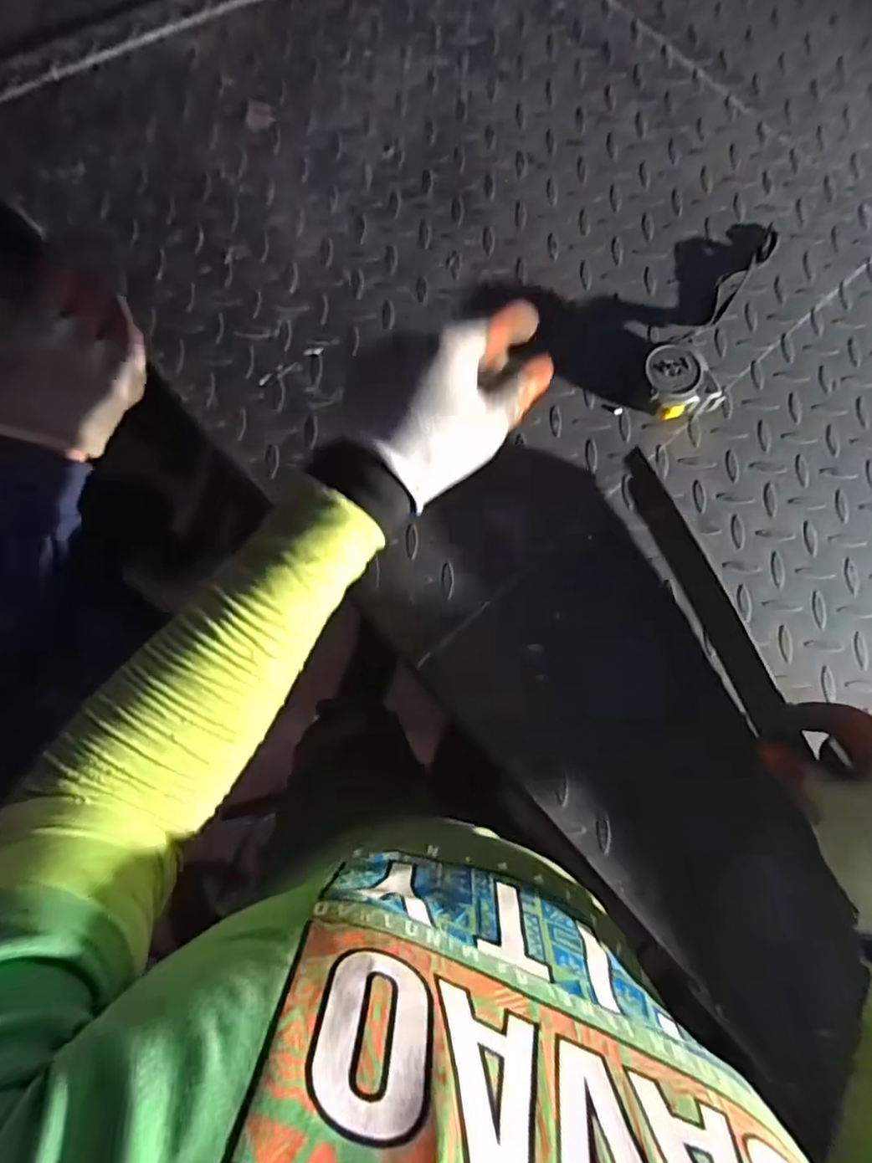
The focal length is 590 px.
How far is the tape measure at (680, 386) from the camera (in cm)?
50.9
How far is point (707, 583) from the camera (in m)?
0.445
